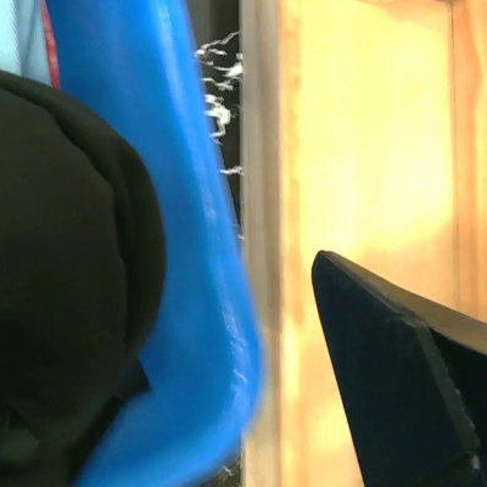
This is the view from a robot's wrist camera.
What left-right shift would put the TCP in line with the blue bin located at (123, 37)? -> Roughly 2.5 cm to the left.
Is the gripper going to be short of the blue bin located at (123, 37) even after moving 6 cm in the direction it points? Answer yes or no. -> Yes
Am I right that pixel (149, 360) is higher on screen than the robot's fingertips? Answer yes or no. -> No.
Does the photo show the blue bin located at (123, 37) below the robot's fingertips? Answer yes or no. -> No.
